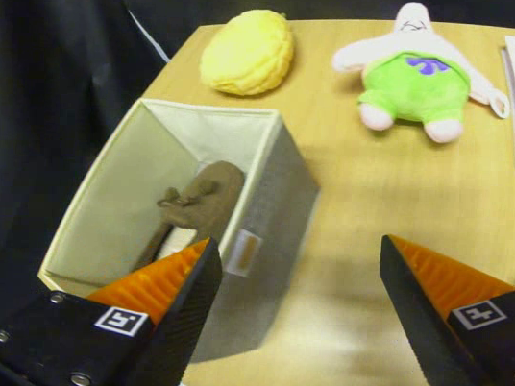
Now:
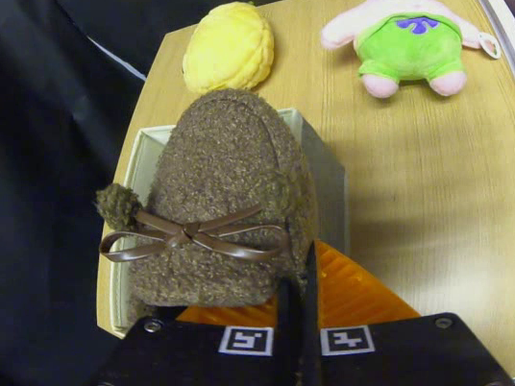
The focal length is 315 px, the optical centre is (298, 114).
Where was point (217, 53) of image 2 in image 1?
[234, 52]
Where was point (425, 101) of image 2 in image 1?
[418, 143]
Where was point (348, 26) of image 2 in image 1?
[362, 54]
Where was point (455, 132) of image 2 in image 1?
[438, 180]
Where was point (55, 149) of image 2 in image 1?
[62, 107]
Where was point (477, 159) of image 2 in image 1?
[449, 210]
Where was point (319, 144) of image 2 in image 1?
[294, 156]
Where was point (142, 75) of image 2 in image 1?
[167, 58]
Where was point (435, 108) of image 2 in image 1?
[426, 153]
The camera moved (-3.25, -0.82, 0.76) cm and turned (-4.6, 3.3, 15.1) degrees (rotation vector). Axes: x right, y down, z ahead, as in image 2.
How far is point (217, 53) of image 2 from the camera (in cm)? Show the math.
Same point in image 1: (234, 52)
Lens distortion: too large to triangulate
Depth by eye ≈ 42.9 cm
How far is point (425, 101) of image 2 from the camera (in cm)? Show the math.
Same point in image 1: (418, 143)
Lens distortion: too large to triangulate
Depth by eye ≈ 39.6 cm
